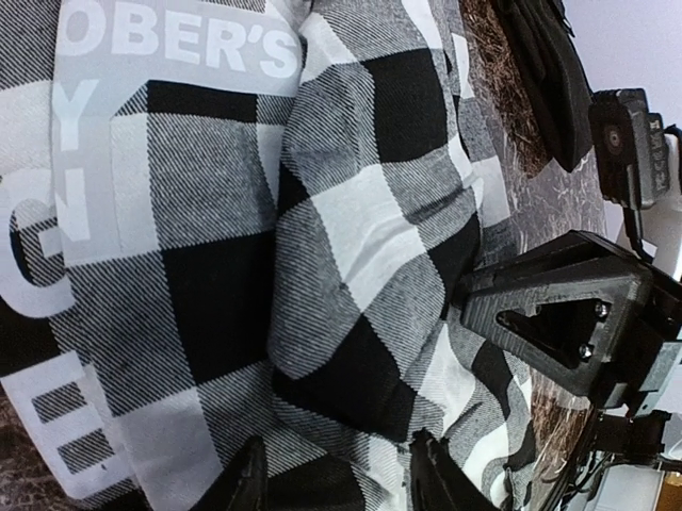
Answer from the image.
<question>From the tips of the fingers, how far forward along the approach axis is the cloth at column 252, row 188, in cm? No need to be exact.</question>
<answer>4</answer>
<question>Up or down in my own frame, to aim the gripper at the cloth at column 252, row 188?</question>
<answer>up</answer>
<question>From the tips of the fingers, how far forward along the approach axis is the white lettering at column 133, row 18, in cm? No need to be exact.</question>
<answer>3</answer>
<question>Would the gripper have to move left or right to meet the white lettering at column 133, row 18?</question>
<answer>left</answer>
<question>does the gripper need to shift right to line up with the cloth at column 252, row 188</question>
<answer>no</answer>
